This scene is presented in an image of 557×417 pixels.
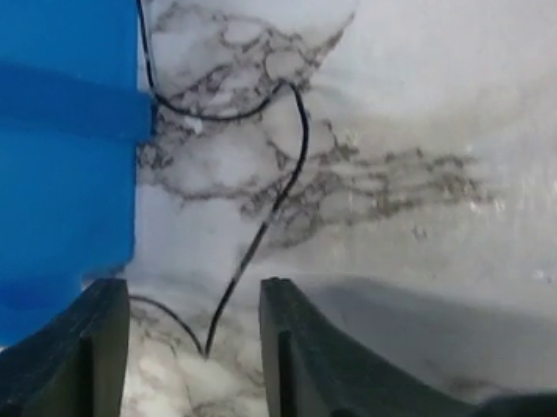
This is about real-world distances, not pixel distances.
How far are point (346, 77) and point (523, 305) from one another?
6.9 centimetres

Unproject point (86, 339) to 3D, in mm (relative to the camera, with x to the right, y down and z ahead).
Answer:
(-31, 22, 98)

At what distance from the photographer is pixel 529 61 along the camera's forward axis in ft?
0.451

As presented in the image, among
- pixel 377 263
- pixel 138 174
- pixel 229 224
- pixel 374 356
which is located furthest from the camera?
pixel 138 174

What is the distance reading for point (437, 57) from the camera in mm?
148

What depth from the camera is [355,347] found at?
0.098 m

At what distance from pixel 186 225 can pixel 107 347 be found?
0.083 m

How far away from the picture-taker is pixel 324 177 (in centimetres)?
16.4

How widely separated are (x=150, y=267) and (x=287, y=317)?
0.318 ft

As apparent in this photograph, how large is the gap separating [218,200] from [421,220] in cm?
6.3

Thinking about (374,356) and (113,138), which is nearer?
(374,356)

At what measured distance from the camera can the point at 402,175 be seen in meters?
0.153

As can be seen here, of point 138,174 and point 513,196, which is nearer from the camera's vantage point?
point 513,196

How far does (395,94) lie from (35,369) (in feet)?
0.350

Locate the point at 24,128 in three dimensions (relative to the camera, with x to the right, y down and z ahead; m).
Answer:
(-0.069, -0.022, 0.161)

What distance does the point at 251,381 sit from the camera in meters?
0.177

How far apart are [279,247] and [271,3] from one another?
69mm

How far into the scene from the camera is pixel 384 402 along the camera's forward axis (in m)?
0.075

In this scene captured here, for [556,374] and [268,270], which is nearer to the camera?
[556,374]

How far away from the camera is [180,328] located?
0.192 m

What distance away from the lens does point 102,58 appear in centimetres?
18.6

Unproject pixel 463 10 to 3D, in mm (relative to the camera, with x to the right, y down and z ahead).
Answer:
(42, -46, 145)

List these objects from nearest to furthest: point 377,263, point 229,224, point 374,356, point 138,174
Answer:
point 374,356, point 377,263, point 229,224, point 138,174
